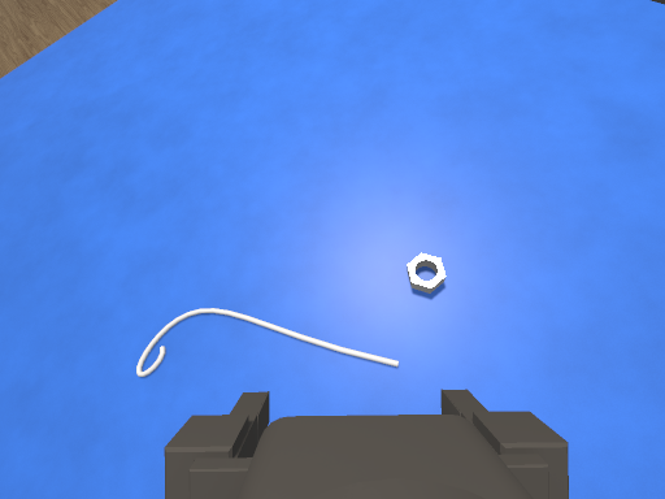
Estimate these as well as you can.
Say which of the spot at pixel (x=579, y=63) and the nut is closer to the gripper's fingertips.
A) the nut B) the spot at pixel (x=579, y=63)
Answer: A)
Say which of the spot at pixel (x=576, y=280) and the spot at pixel (x=556, y=94) is closer to the gripper's fingertips.
A) the spot at pixel (x=556, y=94) B) the spot at pixel (x=576, y=280)
Answer: B)
